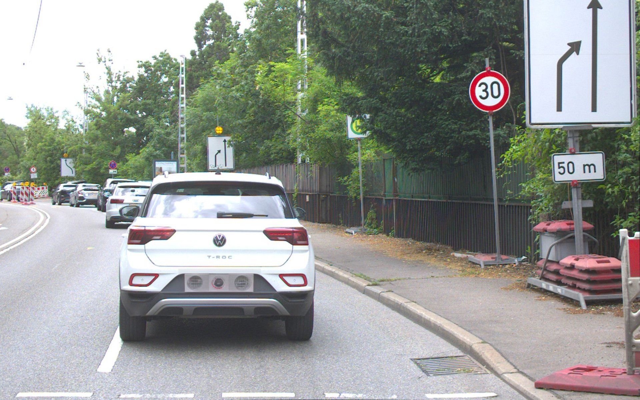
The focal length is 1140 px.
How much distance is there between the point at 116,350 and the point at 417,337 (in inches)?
114

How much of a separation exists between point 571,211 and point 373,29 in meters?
4.75

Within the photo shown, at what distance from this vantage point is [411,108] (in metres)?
22.0

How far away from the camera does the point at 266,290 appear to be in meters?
9.55

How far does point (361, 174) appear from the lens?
2906cm

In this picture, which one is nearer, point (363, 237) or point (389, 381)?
point (389, 381)

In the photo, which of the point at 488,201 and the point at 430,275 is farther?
the point at 488,201

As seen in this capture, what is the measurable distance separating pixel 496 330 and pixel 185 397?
12.1 ft

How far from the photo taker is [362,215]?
30.7m

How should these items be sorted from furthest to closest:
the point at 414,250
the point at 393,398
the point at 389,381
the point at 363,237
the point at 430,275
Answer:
the point at 363,237
the point at 414,250
the point at 430,275
the point at 389,381
the point at 393,398

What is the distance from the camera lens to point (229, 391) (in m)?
8.18

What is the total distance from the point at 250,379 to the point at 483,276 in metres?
7.46

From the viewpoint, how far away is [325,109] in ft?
104

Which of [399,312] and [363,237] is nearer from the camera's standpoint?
[399,312]

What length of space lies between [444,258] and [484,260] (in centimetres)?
220

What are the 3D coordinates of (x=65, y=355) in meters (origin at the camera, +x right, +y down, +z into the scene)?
(-2.15, 1.34, 9.71)

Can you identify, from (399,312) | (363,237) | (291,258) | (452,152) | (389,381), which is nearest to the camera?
(389,381)

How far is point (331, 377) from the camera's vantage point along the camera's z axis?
8691mm

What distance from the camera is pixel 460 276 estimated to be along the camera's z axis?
1583cm

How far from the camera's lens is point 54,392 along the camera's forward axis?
8134 millimetres

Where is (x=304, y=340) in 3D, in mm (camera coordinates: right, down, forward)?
(-121, 1257, 9984)

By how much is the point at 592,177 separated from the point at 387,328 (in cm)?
292

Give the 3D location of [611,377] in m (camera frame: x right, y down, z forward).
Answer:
(1.98, 1.22, 7.71)
